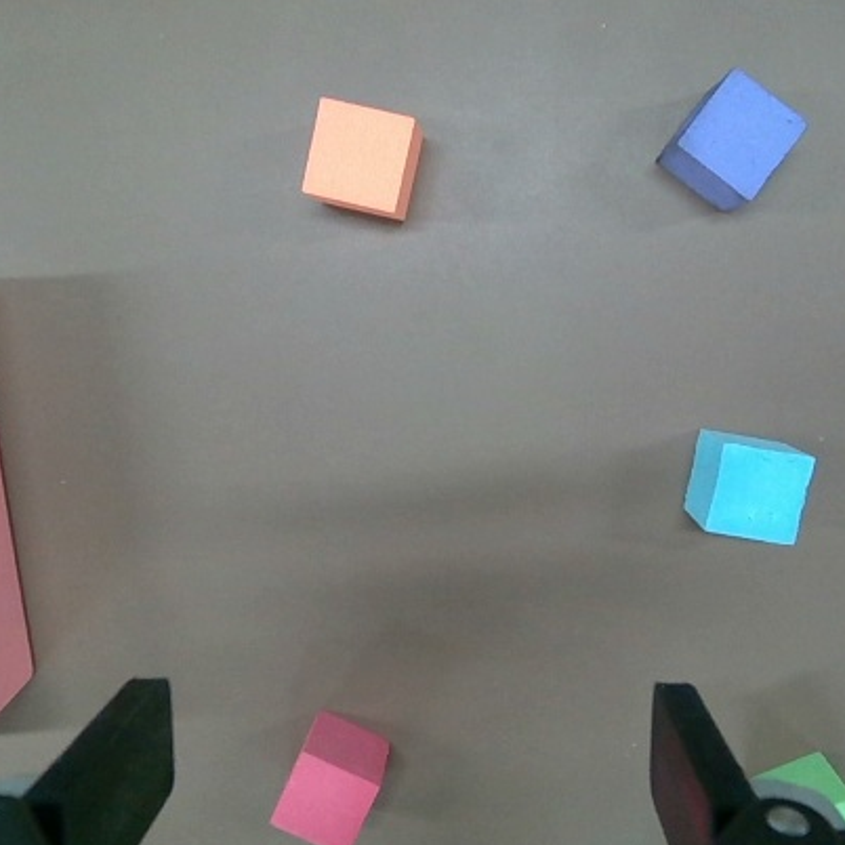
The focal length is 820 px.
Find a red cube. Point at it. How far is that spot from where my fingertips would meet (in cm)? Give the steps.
Where the fingertips would meet: at (415, 701), depth ~ 16.4 cm
Red cube: at (331, 782), depth ~ 54.3 cm
Forward = object depth - fingertip depth = 54.3 - 16.4 = 37.9 cm
Right of the fingertips ~ -8.1 cm
Down from the fingertips ~ 19.9 cm
Distance = sqrt(forward**2 + right**2 + down**2) = sqrt(37.9**2 + (-8.1)**2 + 19.9**2) = 43.6 cm
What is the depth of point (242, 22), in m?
0.55
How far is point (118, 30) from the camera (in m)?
0.55
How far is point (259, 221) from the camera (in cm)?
56.4
